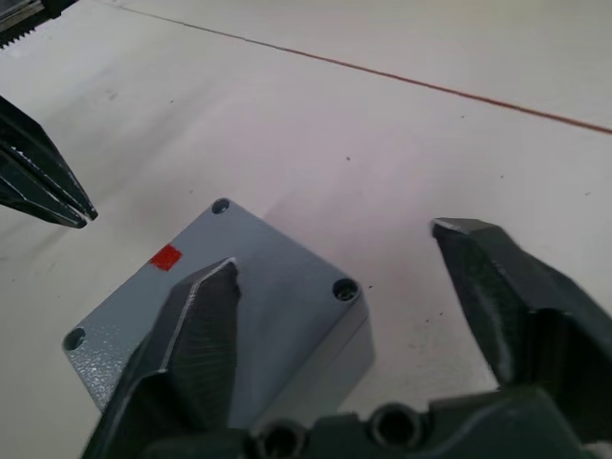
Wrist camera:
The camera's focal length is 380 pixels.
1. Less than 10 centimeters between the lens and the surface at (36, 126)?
No.
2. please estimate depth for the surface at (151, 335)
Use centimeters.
6.9 centimeters.
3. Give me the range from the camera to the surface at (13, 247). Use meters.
0.218 meters.
